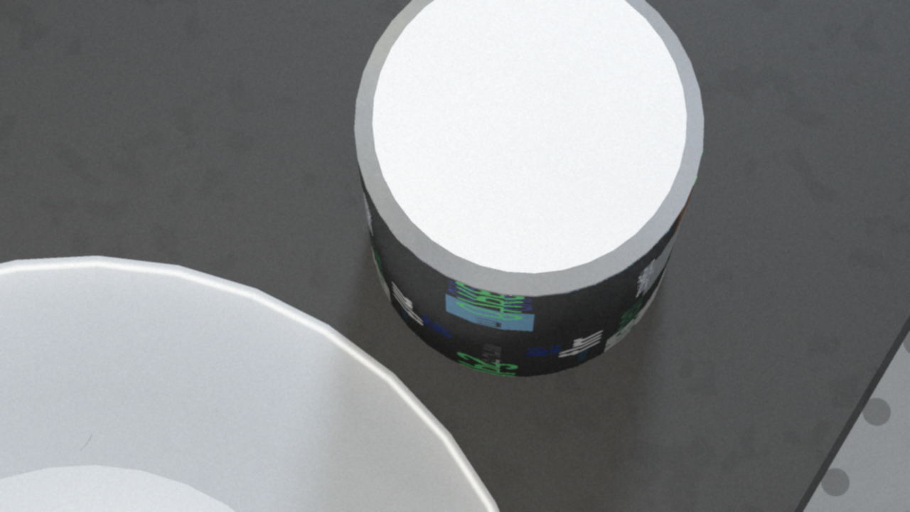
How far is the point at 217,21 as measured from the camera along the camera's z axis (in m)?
0.696

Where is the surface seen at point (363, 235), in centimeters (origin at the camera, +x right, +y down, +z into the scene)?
(-2.3, -0.5, 68.4)

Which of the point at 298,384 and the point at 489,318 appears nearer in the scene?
the point at 489,318

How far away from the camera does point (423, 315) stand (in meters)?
0.637

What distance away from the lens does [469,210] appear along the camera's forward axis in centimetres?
57.2

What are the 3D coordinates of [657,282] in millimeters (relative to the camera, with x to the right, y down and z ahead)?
(48, 6, 648)

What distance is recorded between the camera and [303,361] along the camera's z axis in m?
0.657

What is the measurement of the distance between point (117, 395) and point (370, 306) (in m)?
0.066

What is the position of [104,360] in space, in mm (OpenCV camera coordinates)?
(-85, 25, 664)

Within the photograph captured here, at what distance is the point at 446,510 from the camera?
649 millimetres

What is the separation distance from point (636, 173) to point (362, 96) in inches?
2.37

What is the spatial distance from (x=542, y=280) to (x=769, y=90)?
143 millimetres

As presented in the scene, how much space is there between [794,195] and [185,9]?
0.161m

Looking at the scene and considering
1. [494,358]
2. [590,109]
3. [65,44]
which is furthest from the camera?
[65,44]

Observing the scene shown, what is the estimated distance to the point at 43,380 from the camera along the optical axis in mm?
665

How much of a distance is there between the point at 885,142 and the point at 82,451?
0.214 meters

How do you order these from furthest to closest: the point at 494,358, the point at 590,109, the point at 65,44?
1. the point at 65,44
2. the point at 494,358
3. the point at 590,109

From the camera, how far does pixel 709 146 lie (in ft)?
2.257

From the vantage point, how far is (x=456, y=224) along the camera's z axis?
1.875ft

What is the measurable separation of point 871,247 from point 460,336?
0.115 m

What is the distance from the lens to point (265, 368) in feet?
2.163
